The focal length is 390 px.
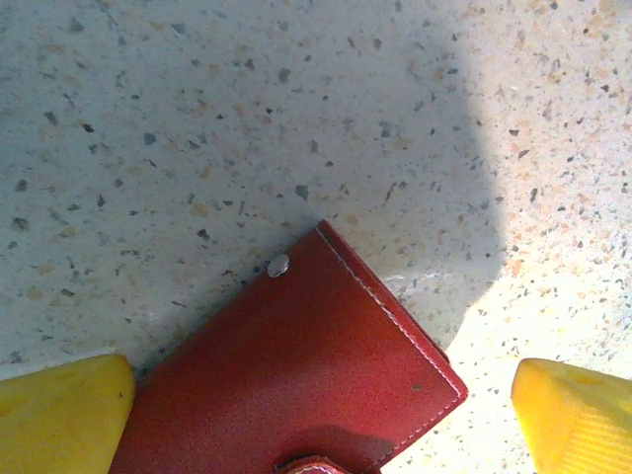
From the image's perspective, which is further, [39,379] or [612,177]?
[612,177]

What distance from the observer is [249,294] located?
9.4 cm

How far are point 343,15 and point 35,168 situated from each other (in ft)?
0.258

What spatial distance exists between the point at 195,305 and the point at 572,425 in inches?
3.53

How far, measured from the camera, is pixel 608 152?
0.391ft

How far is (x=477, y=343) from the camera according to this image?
133 millimetres

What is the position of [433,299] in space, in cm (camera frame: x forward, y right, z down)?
(12.3, 3.7, 2.0)

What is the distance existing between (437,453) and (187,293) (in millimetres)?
116

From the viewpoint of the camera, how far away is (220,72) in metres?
0.088

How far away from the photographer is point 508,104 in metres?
0.106

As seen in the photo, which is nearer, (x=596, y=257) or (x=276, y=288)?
(x=276, y=288)

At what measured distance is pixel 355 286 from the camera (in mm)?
93

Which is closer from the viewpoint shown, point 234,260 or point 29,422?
point 29,422

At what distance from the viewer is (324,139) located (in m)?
0.098

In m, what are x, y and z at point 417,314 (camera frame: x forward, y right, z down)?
(0.123, 0.032, 0.025)

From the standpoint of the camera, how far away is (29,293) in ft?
0.309

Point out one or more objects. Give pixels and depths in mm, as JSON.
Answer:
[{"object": "closed red card holder", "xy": [297, 379], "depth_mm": 97}]
